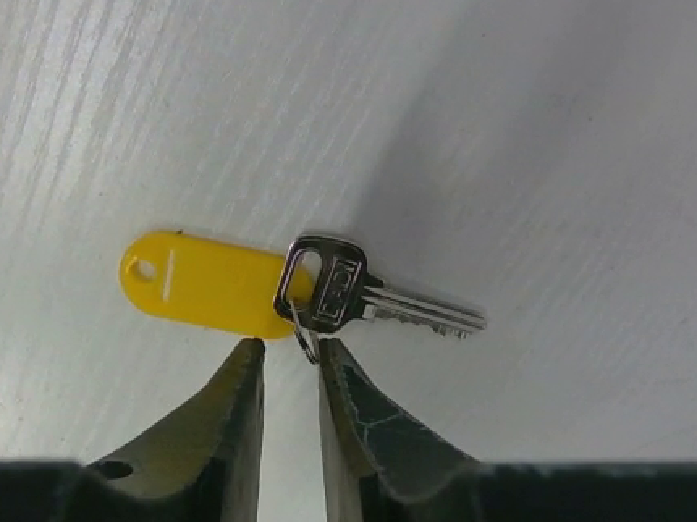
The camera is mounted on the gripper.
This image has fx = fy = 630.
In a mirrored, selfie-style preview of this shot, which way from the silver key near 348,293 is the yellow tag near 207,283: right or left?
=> right
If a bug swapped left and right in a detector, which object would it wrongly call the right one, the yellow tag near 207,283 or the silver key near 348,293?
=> the yellow tag
